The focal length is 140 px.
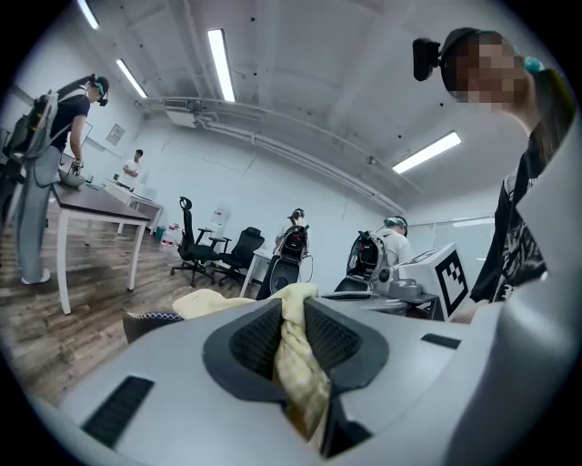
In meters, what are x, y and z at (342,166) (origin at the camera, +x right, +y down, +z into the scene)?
(1.170, -1.518, 2.833)

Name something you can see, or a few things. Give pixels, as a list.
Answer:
- yellow fabric (293, 350)

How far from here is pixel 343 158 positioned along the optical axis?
110.26 inches

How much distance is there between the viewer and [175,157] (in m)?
2.510

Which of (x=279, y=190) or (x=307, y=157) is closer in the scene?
(x=307, y=157)

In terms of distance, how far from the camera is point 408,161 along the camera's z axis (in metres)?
1.557

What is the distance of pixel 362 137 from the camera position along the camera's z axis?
7.919 feet

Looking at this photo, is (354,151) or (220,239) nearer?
(220,239)

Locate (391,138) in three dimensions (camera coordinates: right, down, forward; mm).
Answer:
(2033, -1904, 2085)

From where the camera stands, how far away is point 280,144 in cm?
235.8

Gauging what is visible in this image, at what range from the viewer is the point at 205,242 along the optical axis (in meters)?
2.307

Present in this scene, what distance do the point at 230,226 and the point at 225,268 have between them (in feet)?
2.844

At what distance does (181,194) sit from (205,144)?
1.331 metres

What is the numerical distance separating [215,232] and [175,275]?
1045mm

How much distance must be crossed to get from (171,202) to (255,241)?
2.146 meters

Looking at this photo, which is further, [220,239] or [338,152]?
[338,152]

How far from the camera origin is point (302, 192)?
2.898 metres

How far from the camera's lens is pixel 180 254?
1521mm
